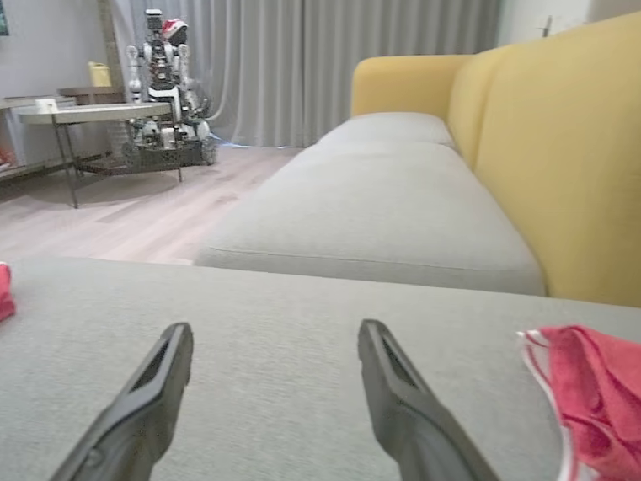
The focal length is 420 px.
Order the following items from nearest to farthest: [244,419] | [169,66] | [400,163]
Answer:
[244,419]
[400,163]
[169,66]

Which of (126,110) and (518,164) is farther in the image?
(126,110)

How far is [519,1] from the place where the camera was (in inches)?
106.67

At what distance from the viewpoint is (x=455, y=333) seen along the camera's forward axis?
0.362 metres

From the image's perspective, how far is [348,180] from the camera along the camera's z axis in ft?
3.111

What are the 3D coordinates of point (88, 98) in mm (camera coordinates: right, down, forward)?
(-1563, -966, 2786)

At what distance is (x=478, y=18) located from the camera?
3362mm

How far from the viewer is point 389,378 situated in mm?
85

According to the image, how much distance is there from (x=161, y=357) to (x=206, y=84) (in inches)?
165.78

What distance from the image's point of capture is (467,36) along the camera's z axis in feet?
11.187

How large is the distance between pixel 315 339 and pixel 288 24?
375.9 centimetres

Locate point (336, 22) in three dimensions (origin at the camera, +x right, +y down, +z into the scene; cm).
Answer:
(10.9, -169.5, 355.1)

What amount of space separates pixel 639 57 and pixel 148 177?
8.857ft

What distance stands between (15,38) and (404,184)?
9.582 ft

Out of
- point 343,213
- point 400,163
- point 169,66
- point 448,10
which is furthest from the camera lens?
point 448,10

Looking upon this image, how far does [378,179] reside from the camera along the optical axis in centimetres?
96.0

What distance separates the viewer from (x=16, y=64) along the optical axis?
258.5cm

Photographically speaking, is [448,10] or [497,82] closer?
[497,82]

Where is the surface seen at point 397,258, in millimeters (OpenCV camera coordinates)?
(113, 28, 638)

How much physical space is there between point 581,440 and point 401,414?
0.666ft

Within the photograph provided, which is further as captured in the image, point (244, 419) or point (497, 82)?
point (497, 82)

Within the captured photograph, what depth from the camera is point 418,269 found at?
2.061 feet

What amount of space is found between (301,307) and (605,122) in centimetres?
46.7
